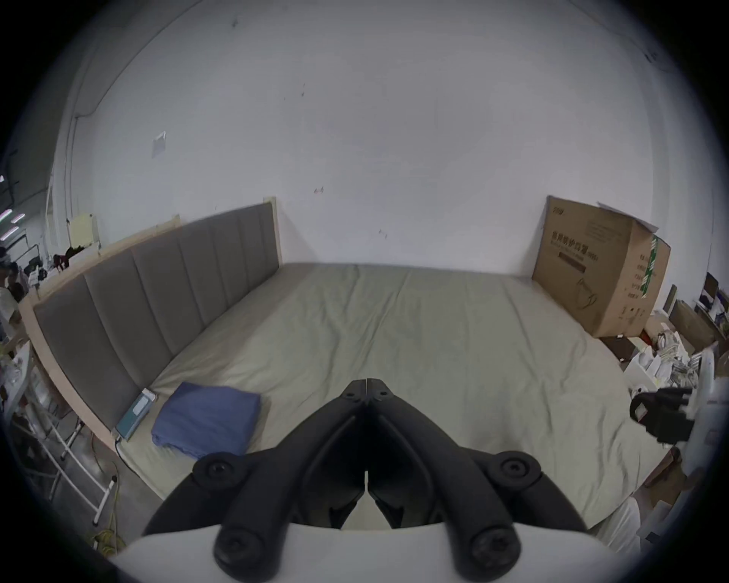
### When you look at this picture and think about how far things are from the camera, which would you say is nearer, the surface at column 369, row 333 or the bed near column 433, row 355?
The bed near column 433, row 355.

### Kindly provide the distance between the surface at column 193, row 271 and the bed near column 433, row 355.
Approximately 77.0cm.

### the surface at column 321, row 404 further from lens than the surface at column 193, row 271
(yes/no)
No.

### Is the surface at column 468, row 233 nearer the camera than the surface at column 289, row 379 is? (yes/no)
No.

